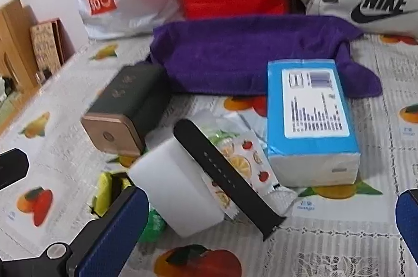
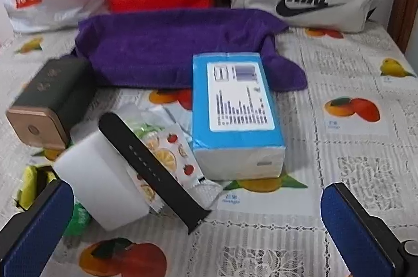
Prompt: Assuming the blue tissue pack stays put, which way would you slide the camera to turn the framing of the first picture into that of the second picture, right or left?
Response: right

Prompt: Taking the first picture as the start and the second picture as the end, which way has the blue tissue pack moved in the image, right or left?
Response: left

